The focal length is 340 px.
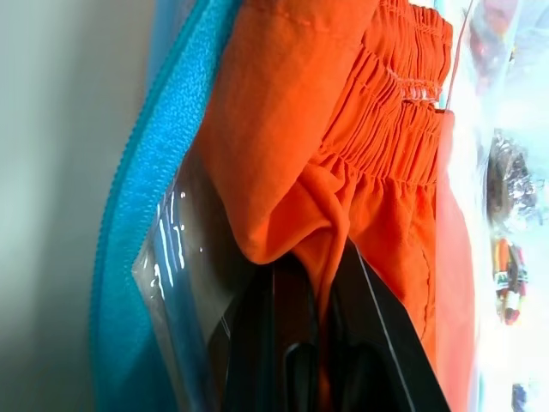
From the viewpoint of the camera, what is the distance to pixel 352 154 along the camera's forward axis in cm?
10.4

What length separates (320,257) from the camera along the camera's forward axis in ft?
0.214

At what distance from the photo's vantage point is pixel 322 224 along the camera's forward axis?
67mm

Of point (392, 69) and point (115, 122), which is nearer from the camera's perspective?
point (115, 122)

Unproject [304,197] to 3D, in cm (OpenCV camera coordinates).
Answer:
(0.7, -0.1, 6.9)

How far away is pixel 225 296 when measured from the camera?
0.262ft

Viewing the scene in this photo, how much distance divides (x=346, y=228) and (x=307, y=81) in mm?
29

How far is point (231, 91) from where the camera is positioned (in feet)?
0.204

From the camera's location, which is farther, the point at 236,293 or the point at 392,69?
the point at 392,69

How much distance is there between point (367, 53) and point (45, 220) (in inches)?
3.72

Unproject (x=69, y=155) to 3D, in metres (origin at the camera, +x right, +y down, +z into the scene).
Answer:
(-0.039, -0.010, 0.067)

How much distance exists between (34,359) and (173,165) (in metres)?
0.045

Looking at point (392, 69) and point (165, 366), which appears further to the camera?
point (392, 69)

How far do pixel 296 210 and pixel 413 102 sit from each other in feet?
0.274

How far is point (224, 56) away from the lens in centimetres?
6.2

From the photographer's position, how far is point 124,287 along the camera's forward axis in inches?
2.59

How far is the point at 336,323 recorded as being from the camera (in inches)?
2.40

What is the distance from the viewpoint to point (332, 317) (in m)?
0.062

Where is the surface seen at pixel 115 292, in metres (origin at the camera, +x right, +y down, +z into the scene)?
(-0.029, 0.017, 0.065)

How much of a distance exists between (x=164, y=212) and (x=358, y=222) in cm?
6.2
